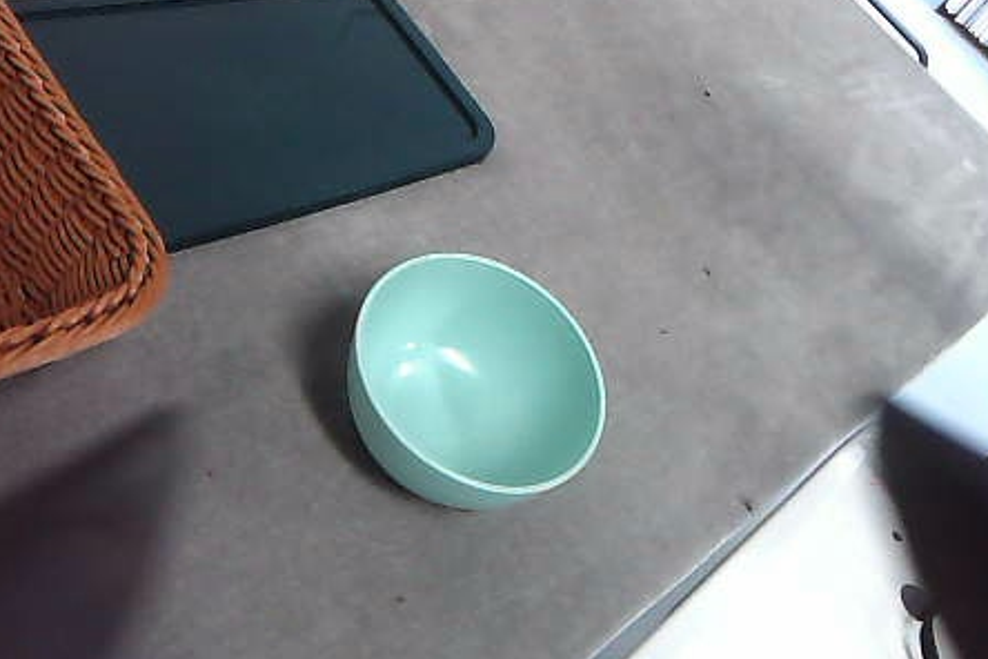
The sideways correction needed to align the end effector with the wicker basket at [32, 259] is 20.3 centimeters left.
The gripper's remaining advance to be level with the wicker basket is 26.9 centimeters.
